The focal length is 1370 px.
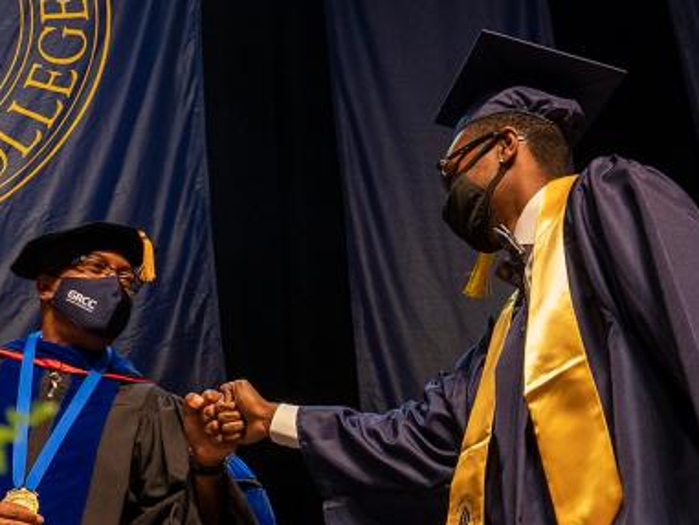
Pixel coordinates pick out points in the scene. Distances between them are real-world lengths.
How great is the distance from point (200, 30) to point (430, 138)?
868mm

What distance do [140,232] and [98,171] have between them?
1.48 ft

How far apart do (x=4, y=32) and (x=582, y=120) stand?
6.37ft

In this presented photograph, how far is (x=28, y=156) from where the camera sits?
12.9 ft

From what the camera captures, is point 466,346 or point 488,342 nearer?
point 488,342

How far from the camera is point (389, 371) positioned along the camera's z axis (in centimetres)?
381

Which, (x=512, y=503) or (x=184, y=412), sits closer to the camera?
(x=512, y=503)

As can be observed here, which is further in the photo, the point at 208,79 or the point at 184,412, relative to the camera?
the point at 208,79

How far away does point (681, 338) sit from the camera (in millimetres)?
2049

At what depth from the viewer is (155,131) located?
13.3 ft

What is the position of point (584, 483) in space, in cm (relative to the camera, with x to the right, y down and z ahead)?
(36, 34, 212)

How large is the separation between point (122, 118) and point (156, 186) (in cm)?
25

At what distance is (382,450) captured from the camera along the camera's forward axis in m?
2.73

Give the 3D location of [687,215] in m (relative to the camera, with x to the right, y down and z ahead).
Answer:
(0.54, -0.07, 2.27)

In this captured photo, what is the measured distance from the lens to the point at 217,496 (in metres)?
3.01

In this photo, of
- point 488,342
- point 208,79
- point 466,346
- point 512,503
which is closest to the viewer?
point 512,503

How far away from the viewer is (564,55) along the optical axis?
3094 mm

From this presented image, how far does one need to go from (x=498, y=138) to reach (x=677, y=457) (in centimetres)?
102

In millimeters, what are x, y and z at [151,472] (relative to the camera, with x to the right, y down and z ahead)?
(-458, 487, 3150)

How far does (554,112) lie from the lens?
3.01m

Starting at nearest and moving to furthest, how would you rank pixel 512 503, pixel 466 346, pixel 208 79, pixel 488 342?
pixel 512 503, pixel 488 342, pixel 466 346, pixel 208 79

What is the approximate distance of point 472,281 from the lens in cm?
320

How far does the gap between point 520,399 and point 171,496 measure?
1.02m
